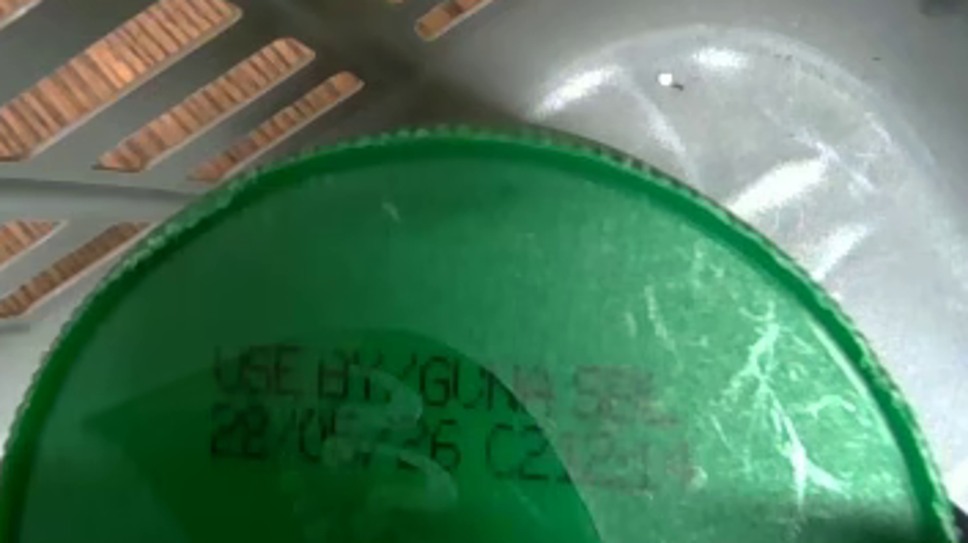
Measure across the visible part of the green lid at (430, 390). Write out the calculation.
Actual size ≈ 6.5 cm
Edge pixels: (31, 390), (892, 390)
Size in the image = 892 - 31 = 861 px
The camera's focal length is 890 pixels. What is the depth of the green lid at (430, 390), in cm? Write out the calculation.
Distance from the camera = focal length * actual size / size in the image = 890 * 6.5 / 861 = 6.7 cm
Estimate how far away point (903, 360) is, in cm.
13.6
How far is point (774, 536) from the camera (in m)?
0.064
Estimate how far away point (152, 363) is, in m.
0.067
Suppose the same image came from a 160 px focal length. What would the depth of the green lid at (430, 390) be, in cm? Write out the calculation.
Distance from the camera = focal length * actual size / size in the image = 160 * 6.5 / 861 = 1.2 cm
